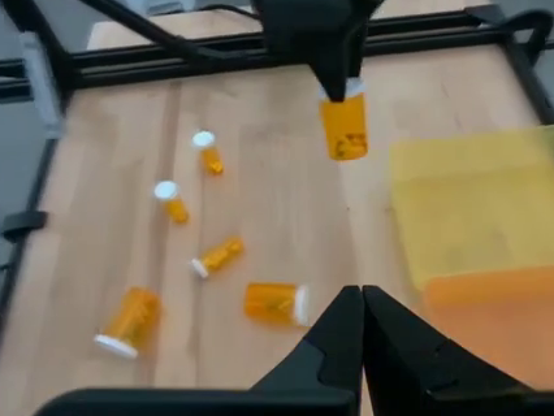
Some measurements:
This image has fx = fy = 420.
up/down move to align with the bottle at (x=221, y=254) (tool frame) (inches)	6 down
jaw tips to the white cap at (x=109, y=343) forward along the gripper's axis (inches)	10
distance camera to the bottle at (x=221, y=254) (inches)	20
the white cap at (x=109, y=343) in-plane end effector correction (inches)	9 to the left, then 8 down
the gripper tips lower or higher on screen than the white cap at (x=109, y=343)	higher
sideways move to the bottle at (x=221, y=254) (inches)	5 to the left
